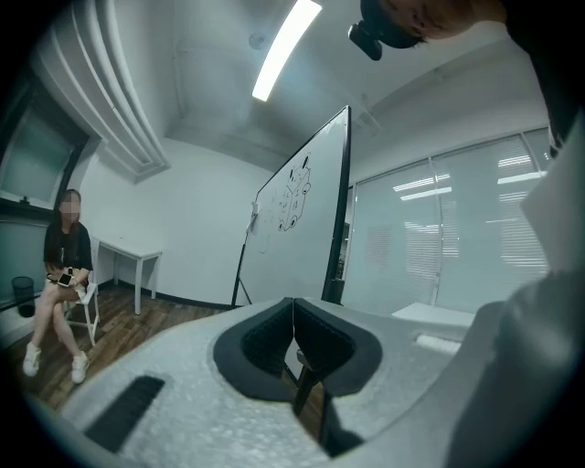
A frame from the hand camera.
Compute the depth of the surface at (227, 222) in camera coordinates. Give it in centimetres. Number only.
209.2
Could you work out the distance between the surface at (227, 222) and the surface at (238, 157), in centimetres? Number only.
121.8
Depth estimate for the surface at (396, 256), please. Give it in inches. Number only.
51.5
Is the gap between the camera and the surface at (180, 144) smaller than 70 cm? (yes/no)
No.
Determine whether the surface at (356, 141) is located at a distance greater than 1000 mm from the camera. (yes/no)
Yes.
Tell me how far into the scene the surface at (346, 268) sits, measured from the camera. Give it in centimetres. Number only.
184.3
